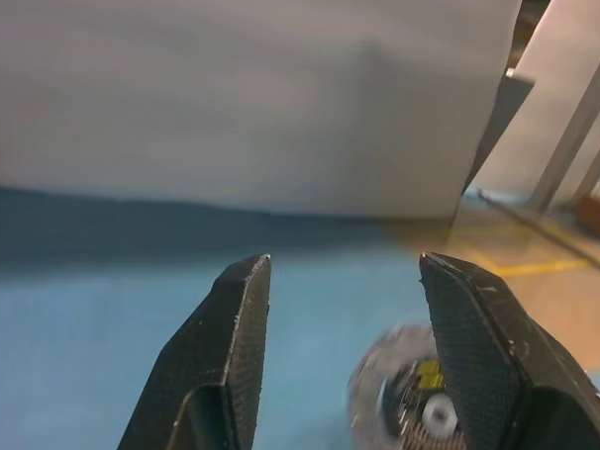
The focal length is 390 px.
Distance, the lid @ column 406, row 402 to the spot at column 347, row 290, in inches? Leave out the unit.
9.1
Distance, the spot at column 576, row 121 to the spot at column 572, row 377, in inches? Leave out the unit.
39.2
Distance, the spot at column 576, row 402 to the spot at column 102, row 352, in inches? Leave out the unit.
11.9
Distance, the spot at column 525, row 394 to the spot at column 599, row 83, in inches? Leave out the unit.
40.9
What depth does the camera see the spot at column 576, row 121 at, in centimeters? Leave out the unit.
84.1
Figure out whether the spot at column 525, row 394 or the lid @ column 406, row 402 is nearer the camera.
spot at column 525, row 394
